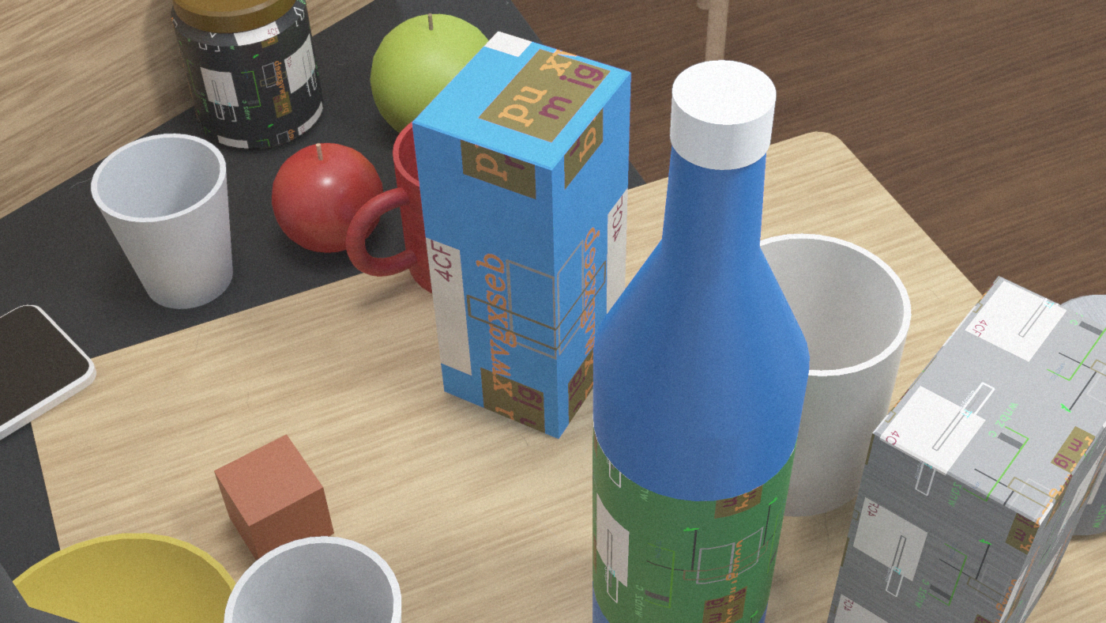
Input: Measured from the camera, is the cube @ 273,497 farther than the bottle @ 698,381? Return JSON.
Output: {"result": true}
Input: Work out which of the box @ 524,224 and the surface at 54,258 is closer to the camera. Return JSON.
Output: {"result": "box @ 524,224"}
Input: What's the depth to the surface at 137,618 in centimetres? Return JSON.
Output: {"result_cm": 62.5}
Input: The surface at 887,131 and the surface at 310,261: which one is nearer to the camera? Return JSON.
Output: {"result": "surface at 310,261"}
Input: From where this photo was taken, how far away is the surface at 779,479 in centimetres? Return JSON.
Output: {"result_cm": 50.1}
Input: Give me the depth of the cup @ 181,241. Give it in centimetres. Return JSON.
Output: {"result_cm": 72.1}
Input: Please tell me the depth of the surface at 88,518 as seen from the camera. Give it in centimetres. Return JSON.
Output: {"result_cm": 66.9}
